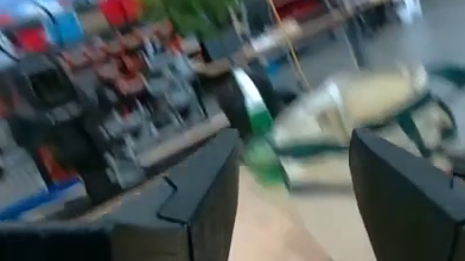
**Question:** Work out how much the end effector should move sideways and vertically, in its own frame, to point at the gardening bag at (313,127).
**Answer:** 4.9 cm to the right, 13.3 cm down.

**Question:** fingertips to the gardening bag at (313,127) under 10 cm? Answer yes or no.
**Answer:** No.

